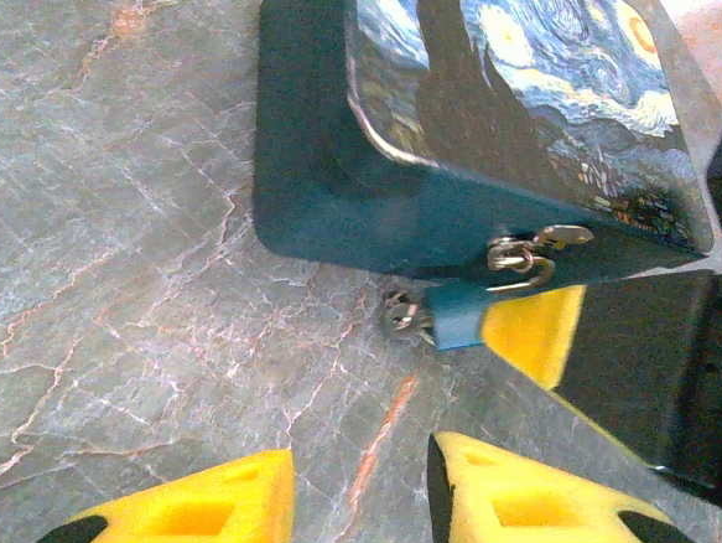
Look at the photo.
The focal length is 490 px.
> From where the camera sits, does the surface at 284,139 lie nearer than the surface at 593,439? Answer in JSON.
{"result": true}
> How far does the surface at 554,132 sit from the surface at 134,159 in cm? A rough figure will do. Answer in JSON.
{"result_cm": 14}
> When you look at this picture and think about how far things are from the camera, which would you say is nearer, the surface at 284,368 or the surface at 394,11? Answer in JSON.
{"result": "surface at 394,11"}
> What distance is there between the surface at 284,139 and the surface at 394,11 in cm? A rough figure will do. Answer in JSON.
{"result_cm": 5}
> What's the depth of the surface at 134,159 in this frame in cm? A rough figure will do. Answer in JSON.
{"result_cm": 16}
